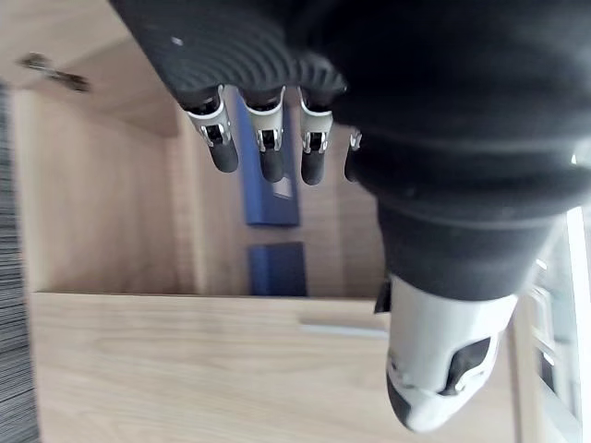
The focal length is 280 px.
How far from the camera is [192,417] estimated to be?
0.427 metres

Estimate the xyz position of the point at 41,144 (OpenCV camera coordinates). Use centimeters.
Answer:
(-52.9, -17.1, 56.3)

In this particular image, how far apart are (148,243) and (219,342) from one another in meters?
0.420

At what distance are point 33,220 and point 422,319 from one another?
0.737 metres

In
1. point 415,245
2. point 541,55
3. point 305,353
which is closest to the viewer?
point 541,55

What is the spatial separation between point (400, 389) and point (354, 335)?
0.264 meters

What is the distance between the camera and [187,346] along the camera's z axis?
43.3 centimetres

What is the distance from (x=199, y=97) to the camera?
0.112m

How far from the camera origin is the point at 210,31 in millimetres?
64

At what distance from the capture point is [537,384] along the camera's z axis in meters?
0.266

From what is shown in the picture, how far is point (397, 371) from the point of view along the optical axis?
81 mm

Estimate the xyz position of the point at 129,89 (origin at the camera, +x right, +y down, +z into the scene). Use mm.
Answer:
(-344, -276, 557)

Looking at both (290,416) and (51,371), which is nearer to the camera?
(290,416)

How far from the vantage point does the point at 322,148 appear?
18.0cm

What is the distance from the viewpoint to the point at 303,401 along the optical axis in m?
0.354

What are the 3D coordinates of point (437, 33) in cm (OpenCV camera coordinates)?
(2.1, -3.0, 4.3)

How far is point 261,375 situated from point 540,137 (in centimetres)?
40.8

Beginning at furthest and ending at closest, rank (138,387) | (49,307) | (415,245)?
1. (49,307)
2. (138,387)
3. (415,245)

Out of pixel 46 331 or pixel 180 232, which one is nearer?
pixel 46 331

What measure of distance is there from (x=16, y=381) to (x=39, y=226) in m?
0.295

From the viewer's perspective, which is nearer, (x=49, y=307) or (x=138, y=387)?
(x=138, y=387)

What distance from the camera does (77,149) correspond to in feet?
1.945

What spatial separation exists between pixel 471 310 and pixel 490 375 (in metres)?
0.290
